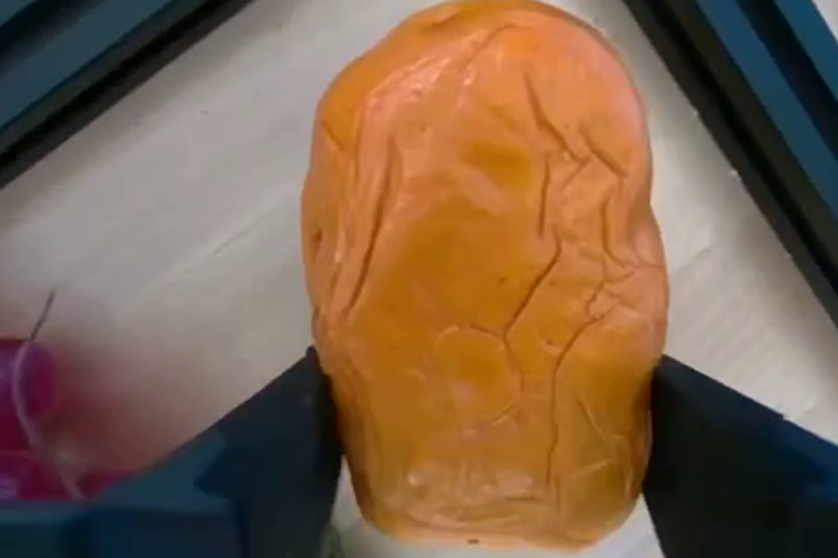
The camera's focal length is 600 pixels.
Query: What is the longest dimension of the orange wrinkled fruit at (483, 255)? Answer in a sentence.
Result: I'd guess 0.077 m.
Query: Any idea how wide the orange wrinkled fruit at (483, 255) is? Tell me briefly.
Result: Probably around 0.050 m.
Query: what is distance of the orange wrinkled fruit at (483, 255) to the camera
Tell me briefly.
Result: Somewhere near 0.078 m.
